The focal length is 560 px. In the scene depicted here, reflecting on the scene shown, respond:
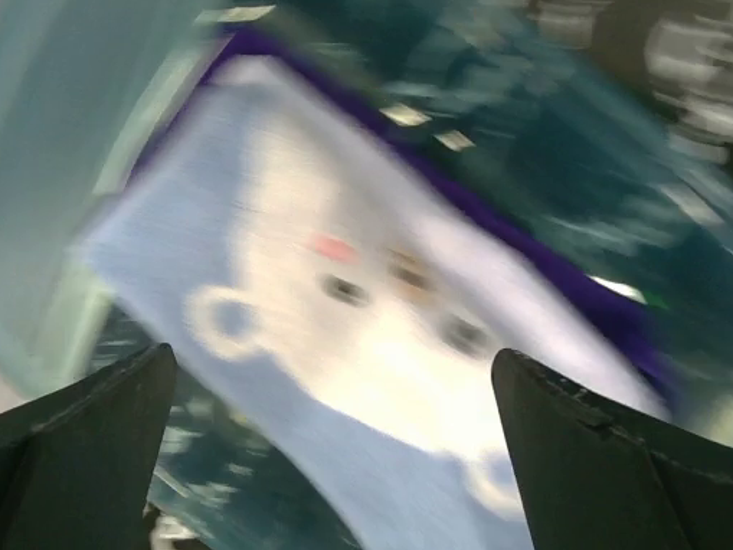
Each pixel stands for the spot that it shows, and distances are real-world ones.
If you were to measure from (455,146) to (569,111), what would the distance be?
0.053 meters

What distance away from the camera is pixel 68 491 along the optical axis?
89 mm

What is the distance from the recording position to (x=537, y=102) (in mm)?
261

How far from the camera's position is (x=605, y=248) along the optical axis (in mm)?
274

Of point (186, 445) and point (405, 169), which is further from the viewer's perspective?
point (186, 445)

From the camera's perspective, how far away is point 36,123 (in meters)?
0.248

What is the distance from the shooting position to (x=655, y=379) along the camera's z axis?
0.249 meters

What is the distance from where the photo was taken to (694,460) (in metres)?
0.078

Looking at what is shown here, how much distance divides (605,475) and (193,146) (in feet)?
0.726

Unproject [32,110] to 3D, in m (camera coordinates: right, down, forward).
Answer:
(-0.149, -0.074, 0.243)

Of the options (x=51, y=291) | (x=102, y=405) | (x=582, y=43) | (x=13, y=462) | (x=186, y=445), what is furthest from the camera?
(x=186, y=445)

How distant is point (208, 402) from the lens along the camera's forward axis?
1.082 ft

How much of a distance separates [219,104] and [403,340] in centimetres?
13.4

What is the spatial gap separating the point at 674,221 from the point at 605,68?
0.250ft

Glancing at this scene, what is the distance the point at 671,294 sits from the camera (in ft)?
0.907

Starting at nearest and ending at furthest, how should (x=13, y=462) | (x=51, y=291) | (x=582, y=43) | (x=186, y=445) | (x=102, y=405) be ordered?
(x=13, y=462) → (x=102, y=405) → (x=582, y=43) → (x=51, y=291) → (x=186, y=445)

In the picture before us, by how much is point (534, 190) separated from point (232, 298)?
0.153 meters

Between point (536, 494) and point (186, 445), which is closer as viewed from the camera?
point (536, 494)

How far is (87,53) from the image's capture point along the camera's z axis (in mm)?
248

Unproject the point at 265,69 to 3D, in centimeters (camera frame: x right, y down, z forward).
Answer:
(-4.6, -9.3, 25.3)

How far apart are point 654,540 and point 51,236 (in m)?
0.295

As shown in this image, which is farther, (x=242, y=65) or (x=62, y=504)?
(x=242, y=65)

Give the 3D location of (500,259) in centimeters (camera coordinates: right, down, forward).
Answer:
(5.8, -0.7, 24.9)
